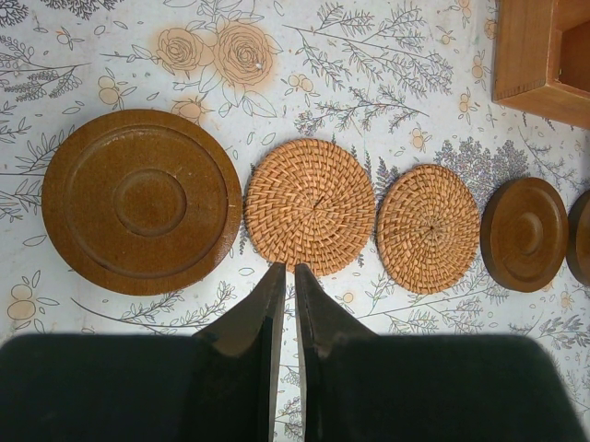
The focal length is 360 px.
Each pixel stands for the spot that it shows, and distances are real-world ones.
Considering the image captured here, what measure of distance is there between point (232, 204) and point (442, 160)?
18.6 centimetres

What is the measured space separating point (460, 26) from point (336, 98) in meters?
0.144

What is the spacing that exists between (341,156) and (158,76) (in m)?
0.131

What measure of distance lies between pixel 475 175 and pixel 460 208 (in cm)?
3.8

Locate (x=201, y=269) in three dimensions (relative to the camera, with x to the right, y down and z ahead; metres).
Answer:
(-0.059, 0.027, 0.221)

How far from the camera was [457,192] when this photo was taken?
30.4cm

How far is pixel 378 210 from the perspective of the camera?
0.924 ft

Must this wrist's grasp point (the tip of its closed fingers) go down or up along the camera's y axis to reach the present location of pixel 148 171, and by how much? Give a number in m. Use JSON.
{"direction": "up", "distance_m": 0.051}

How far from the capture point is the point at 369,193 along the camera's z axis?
269 mm

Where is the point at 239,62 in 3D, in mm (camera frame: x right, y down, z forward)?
(-39, -109, 236)

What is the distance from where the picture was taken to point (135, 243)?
20.9 cm

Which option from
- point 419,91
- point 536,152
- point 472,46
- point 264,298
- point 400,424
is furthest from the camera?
point 536,152

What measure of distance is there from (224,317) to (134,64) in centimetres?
18.8

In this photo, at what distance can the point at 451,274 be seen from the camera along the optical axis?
0.304 metres

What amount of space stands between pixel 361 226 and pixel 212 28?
16.9 cm

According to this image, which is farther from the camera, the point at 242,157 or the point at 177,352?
the point at 242,157

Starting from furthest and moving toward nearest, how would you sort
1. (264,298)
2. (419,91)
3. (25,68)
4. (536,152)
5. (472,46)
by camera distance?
1. (536,152)
2. (472,46)
3. (419,91)
4. (25,68)
5. (264,298)

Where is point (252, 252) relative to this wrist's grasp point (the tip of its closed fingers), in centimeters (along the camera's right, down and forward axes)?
(-2.7, 0.0, 9.4)

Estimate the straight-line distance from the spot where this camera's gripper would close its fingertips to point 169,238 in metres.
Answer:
0.100

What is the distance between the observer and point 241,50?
237 mm

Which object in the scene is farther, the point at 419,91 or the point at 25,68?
the point at 419,91

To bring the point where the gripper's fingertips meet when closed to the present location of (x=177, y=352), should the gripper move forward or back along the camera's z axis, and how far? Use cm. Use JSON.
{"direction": "back", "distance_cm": 11.6}

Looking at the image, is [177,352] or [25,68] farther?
[25,68]

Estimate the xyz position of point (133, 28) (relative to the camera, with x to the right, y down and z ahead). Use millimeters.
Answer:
(-98, -118, 211)

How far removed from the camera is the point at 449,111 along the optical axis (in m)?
0.305

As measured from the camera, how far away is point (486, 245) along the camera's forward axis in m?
0.319

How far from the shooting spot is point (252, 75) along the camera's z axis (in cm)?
24.0
